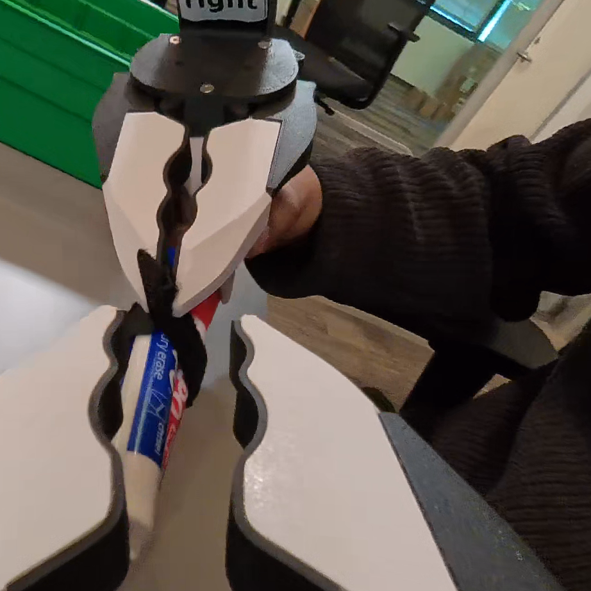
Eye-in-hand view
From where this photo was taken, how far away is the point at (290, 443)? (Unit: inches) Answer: 3.4 inches.
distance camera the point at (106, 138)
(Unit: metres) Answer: 0.199 metres.
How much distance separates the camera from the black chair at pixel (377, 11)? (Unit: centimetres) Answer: 258.3 centimetres.
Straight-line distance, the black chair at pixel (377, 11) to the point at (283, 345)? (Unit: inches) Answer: 109.5 inches.
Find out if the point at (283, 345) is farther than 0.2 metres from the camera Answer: Nope.
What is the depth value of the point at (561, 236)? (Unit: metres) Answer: 0.357 metres.
